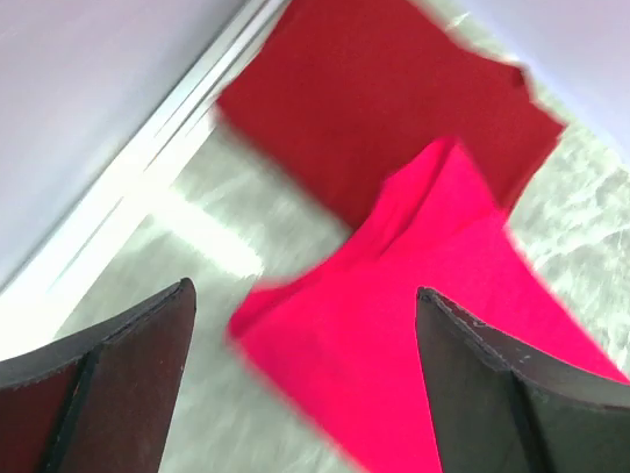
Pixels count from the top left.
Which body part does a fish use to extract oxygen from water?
Its gills.
Less than 70 centimetres from the camera: is that where the spot at pixel (373, 136) is?
Yes.
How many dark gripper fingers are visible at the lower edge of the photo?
Two dark gripper fingers are visible.
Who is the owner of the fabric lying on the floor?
The photo cannot show that.
Give me the depth of the point at (382, 337).
Approximately 39.1 centimetres.
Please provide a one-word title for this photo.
Fabrics
